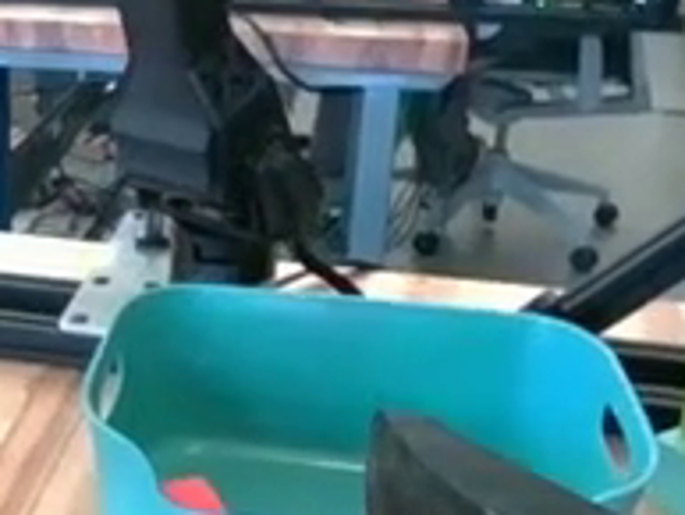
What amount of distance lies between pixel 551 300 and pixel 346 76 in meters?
1.039

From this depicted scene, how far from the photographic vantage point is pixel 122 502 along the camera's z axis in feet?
1.385

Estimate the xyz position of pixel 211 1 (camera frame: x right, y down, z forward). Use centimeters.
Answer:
(-6.0, -11.5, 52.1)

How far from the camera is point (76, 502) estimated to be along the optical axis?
0.498 m

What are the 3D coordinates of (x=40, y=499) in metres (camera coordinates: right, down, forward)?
(-0.134, 0.108, 0.497)

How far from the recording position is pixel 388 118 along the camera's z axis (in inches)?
65.24

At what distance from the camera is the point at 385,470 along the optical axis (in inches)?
4.16

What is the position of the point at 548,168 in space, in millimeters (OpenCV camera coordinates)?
(579, -264, 3680)

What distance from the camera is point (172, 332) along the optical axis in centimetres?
53.0

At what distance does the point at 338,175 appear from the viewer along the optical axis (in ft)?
5.865

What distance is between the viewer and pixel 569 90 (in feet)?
10.427

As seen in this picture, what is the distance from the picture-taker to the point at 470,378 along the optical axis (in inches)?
21.30

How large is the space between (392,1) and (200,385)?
1.256 metres

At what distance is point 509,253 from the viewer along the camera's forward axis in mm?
3196
